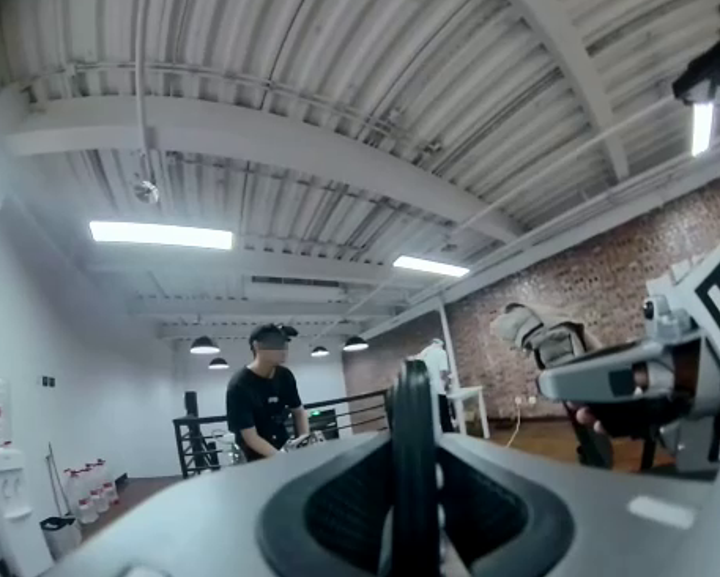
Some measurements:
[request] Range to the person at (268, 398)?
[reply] 1.20 m
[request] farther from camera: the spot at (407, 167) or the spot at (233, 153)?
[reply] the spot at (407, 167)
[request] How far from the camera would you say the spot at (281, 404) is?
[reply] 1.25 m
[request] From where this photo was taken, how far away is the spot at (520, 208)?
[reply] 2.72 m
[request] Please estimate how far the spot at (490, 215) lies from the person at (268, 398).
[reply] 2.88 m
